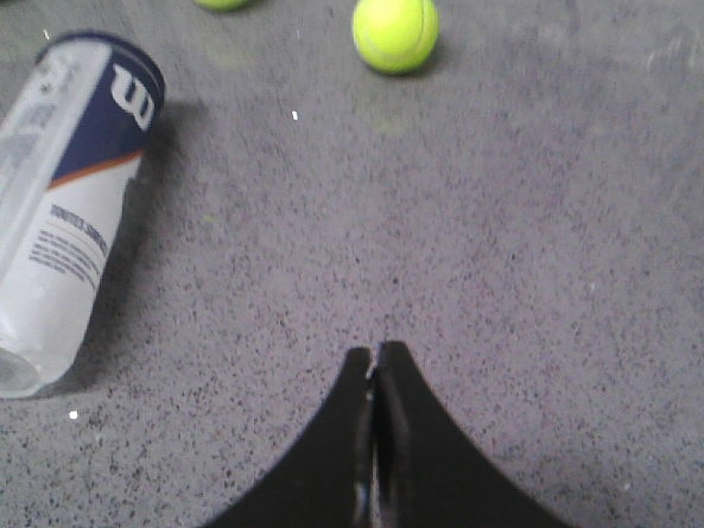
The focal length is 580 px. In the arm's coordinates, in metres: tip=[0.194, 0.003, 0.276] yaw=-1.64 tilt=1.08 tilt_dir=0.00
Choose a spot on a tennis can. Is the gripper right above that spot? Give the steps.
Tennis can: at (65, 208)
Going straight down, the gripper lands: below the picture
Offset right in the picture ≈ -0.170 m
Offset up in the picture ≈ 0.155 m
Picture right, in the arm's axes = (cos(yaw), sin(yaw)) = (cos(-1.64), sin(-1.64)) = (-0.069, -0.998)
Picture up, in the arm's axes = (-sin(yaw), cos(yaw)) = (0.998, -0.069)
Move = offset right * picture right + offset up * picture up = -0.170 * (-0.069, -0.998) + 0.155 * (0.998, -0.069) = (0.166, 0.159) m
Target = tip + move = (0.194, 0.003) + (0.166, 0.159) = (0.360, 0.162) m
Length of the move = sqrt(0.166^2 + 0.159^2) = 0.230 m
Lined up (within 0.02 m)? 0.230 >= 0.02, so no
